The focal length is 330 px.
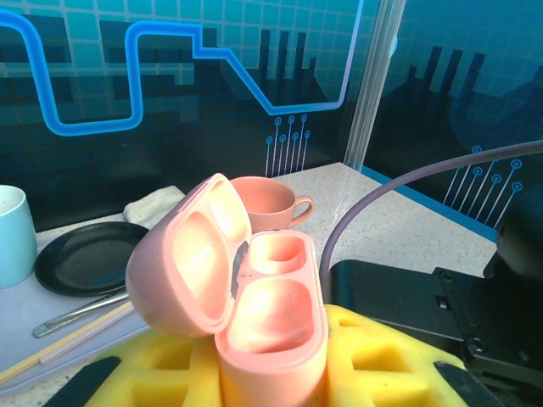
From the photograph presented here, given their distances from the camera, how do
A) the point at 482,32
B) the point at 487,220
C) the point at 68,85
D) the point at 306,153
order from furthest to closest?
the point at 306,153
the point at 487,220
the point at 482,32
the point at 68,85

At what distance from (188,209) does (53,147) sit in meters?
0.492

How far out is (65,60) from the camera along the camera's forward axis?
42.8 centimetres

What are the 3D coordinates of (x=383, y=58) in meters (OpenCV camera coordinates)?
(0.256, -0.329, 0.748)

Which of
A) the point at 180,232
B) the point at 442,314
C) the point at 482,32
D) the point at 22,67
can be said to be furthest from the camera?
the point at 482,32

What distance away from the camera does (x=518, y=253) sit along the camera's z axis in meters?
0.133

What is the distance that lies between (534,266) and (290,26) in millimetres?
601

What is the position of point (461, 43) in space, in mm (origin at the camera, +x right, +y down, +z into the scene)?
(368, -310, 635)

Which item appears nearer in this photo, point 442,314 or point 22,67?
point 442,314

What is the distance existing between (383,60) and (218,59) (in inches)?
16.00

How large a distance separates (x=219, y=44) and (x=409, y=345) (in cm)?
57.0

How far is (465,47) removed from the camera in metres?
0.630

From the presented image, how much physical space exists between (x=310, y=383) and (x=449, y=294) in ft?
0.356

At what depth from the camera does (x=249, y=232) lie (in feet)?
0.333

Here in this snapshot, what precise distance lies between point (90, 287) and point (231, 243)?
0.382 metres

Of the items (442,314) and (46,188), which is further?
(46,188)

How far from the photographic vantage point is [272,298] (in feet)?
0.252

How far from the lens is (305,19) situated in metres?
0.620

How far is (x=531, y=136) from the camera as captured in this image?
58.0cm

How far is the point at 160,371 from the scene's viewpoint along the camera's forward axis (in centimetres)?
6.2

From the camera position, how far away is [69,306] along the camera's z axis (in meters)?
0.378

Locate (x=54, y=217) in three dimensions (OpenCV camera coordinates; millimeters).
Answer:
(-335, 22, 506)

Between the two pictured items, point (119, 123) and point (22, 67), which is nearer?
point (22, 67)
